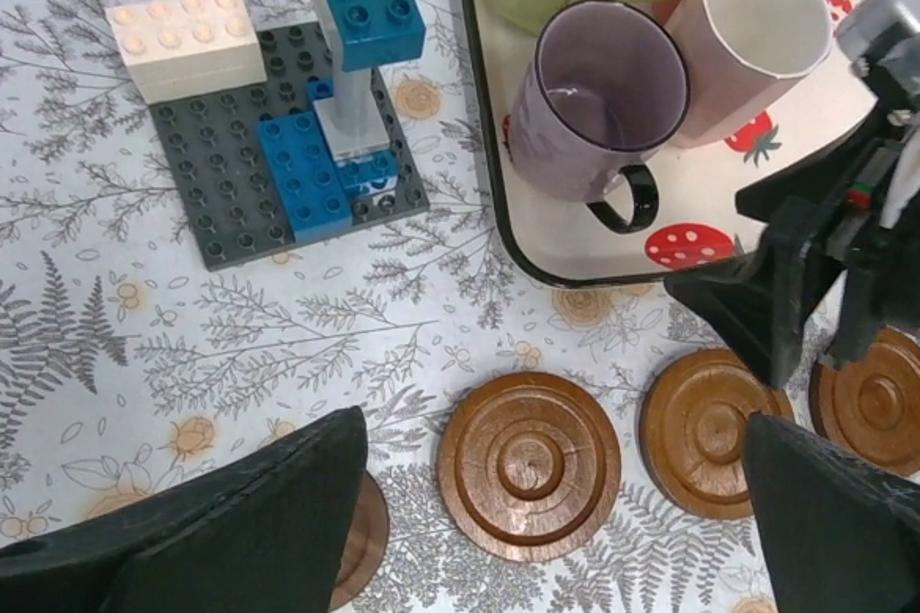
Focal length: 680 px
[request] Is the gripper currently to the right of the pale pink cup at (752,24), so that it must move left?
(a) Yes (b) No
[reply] (b)
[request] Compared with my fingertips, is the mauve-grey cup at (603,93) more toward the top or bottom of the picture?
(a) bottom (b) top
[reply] (b)
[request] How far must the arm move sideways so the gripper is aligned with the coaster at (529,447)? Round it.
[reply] left 2 centimetres
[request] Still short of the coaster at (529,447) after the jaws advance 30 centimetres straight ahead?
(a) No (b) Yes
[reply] (a)
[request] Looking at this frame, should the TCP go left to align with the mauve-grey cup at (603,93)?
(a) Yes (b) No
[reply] (b)
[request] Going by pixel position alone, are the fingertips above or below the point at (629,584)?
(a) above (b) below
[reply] (a)
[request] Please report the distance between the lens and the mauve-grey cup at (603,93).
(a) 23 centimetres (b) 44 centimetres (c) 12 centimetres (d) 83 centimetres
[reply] (b)
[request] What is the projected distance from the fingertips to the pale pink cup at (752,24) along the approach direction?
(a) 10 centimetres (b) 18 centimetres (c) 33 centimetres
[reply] (c)
